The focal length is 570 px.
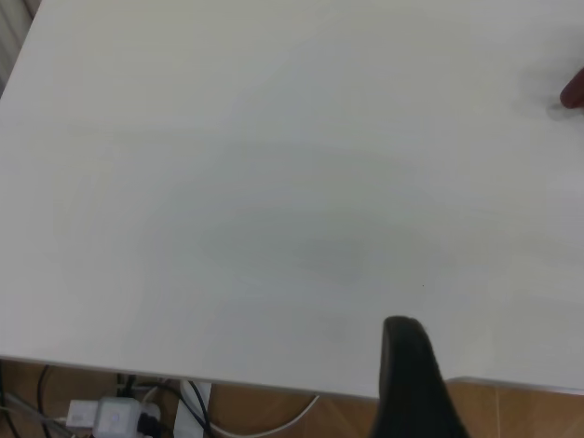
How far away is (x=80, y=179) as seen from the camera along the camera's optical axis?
53.5 centimetres

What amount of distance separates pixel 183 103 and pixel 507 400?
103.7 centimetres

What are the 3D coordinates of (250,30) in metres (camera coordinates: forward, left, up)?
(0.623, 0.045, 0.204)

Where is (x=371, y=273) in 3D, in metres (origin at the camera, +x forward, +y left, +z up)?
(0.501, -0.070, -0.048)

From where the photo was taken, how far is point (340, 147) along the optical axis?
0.56m

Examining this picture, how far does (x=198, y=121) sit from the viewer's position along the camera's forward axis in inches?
22.37

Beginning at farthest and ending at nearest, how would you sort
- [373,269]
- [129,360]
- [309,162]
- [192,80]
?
[192,80] → [309,162] → [373,269] → [129,360]

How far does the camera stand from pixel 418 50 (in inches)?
24.29

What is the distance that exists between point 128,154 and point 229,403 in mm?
855

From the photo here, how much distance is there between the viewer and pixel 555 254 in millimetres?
514

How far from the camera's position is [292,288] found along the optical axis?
1.616ft

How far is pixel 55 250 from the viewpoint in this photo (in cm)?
50.3

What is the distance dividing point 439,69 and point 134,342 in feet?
1.34

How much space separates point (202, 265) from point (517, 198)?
29.9 cm

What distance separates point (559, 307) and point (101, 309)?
38.9 centimetres

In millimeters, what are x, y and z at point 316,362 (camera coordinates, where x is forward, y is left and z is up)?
(464, -20, -118)

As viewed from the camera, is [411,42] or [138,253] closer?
[138,253]

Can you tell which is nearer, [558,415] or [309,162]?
[309,162]

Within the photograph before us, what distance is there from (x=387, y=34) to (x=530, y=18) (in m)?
0.16

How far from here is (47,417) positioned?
1.22 meters

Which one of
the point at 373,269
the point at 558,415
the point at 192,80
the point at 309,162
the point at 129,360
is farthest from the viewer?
the point at 558,415

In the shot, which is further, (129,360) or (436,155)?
(436,155)

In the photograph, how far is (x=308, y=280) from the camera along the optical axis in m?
0.50
